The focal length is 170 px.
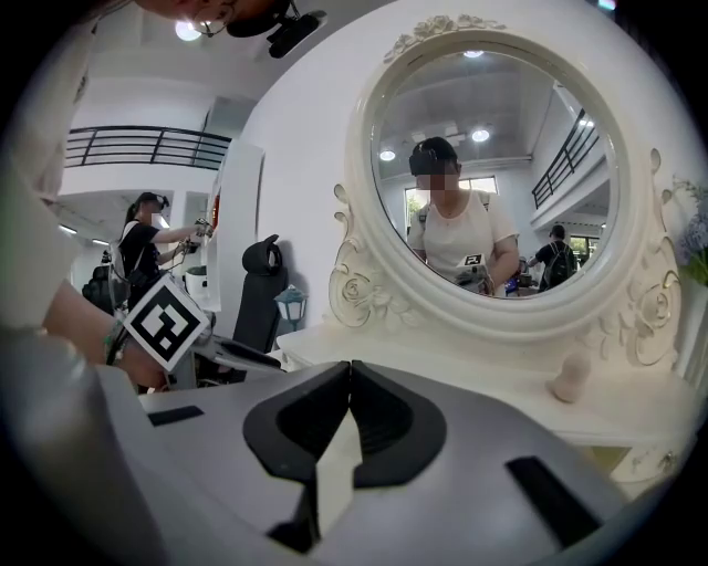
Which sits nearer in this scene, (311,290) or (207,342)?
(207,342)

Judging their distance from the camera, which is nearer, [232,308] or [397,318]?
[397,318]

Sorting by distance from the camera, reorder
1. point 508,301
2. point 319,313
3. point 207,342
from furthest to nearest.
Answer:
point 319,313, point 508,301, point 207,342

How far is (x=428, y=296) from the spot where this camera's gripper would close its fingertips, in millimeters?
175

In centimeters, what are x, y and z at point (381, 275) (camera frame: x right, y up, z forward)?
(4.7, 0.7, 29.8)

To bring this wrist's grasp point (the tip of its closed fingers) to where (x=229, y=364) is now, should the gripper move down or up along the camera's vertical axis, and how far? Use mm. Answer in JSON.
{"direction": "down", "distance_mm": 41}

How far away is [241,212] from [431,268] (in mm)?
1180

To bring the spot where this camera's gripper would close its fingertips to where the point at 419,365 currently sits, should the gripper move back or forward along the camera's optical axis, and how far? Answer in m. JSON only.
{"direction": "forward", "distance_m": 0.123}

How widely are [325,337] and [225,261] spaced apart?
933 millimetres

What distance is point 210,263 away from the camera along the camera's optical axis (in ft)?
4.232

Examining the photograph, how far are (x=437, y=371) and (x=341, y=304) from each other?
222mm

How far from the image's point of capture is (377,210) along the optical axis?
286mm

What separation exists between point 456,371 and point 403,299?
5.55 inches

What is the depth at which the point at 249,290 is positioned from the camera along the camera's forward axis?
2.515 ft

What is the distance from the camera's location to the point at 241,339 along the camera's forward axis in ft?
2.270

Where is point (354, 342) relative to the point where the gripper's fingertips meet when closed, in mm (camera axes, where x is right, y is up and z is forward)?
(6, -69, 208)

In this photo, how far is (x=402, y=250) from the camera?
0.261 m

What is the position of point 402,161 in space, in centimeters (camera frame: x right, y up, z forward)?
(9.3, 23.3, 28.5)

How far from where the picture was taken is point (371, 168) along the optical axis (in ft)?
0.987

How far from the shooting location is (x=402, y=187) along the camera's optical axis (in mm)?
288

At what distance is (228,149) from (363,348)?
1.475 m

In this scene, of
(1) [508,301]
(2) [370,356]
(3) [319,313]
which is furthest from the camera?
(3) [319,313]

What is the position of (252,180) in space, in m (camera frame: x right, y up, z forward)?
(-0.717, 0.695, 0.966)

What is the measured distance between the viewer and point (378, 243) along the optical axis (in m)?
0.281

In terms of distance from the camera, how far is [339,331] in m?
0.365

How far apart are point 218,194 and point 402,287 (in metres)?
1.376
